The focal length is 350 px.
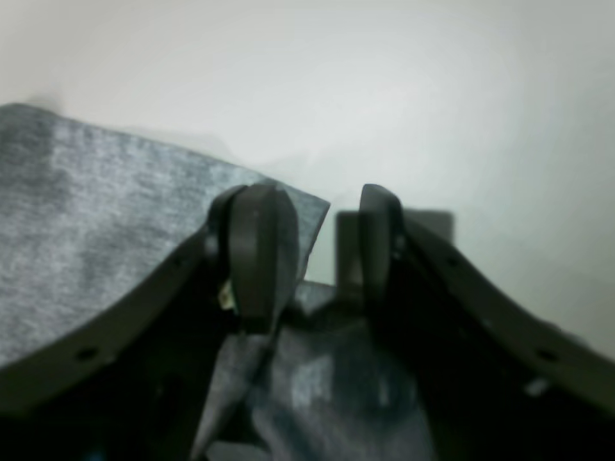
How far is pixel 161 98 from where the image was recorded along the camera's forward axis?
127 millimetres

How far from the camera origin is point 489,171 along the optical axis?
10.4 cm

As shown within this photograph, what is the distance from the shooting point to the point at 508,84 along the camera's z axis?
0.10 meters

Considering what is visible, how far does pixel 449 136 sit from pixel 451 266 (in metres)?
0.05

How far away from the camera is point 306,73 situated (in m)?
0.11

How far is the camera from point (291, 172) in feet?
0.39

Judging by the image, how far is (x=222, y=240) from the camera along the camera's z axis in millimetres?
89

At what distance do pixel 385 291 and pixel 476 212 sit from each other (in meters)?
0.04

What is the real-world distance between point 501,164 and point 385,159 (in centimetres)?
3.5

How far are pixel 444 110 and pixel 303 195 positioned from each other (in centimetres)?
5.2

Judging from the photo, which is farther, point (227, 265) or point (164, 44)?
point (164, 44)

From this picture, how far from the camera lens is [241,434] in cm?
13.1

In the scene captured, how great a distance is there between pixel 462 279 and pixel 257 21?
102 mm

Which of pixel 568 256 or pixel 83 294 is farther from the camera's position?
pixel 83 294

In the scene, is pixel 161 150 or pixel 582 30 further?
pixel 161 150

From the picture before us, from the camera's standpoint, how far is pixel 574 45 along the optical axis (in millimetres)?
94

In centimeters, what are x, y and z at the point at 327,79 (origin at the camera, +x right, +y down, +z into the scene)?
(0.7, -4.8, 11.2)

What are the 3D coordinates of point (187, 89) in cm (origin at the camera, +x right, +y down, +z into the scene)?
(-4.1, -4.9, 12.4)

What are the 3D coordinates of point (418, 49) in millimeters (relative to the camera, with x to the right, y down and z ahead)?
(34, -55, 104)

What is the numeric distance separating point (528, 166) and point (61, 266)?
17.4 cm

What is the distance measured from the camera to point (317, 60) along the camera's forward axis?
4.40 inches
